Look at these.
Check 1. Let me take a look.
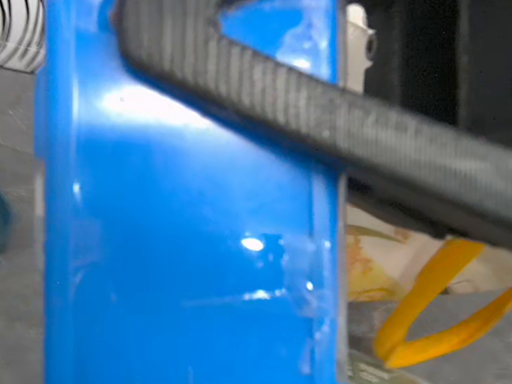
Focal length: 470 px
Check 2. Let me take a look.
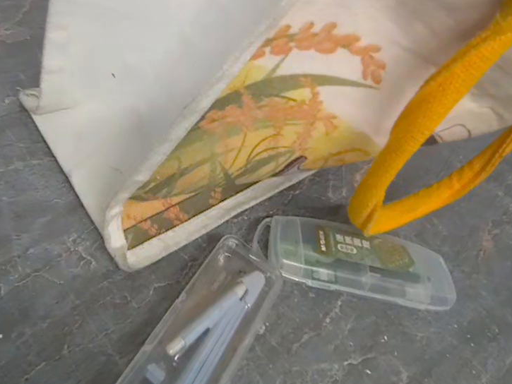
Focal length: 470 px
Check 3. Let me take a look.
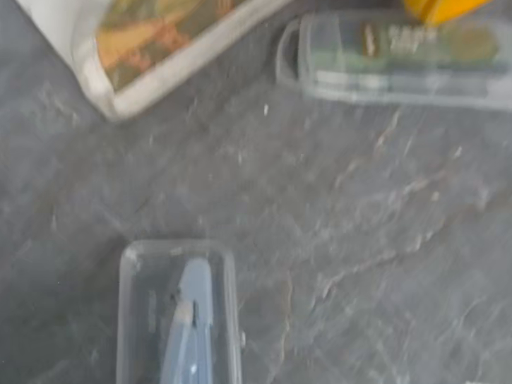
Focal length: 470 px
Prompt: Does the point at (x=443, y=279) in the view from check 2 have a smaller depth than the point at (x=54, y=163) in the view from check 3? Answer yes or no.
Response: no

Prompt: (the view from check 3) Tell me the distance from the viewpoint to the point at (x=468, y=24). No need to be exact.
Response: 0.25 m

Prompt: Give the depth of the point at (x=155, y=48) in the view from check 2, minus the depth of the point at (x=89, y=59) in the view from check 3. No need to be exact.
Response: 0.06 m

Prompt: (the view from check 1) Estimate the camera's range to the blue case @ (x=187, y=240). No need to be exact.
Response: 0.08 m

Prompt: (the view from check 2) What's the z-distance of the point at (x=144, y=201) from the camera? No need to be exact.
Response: 0.28 m

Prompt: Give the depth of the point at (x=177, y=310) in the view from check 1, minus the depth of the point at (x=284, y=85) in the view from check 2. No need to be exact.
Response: -0.15 m

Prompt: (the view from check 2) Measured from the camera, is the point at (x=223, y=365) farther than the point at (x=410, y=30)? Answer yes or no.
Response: yes

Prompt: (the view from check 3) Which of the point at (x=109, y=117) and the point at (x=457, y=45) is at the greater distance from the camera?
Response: the point at (x=457, y=45)

